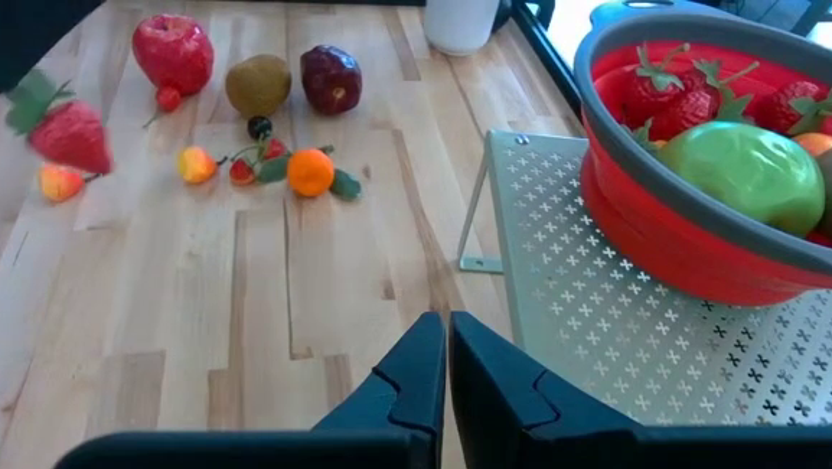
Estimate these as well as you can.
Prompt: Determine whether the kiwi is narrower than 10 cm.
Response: Yep

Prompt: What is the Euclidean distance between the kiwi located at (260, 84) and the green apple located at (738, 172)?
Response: That's roughly 42.7 cm.

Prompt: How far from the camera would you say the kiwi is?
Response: 47.8 cm from the camera.

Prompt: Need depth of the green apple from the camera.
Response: It's about 20.7 cm away.

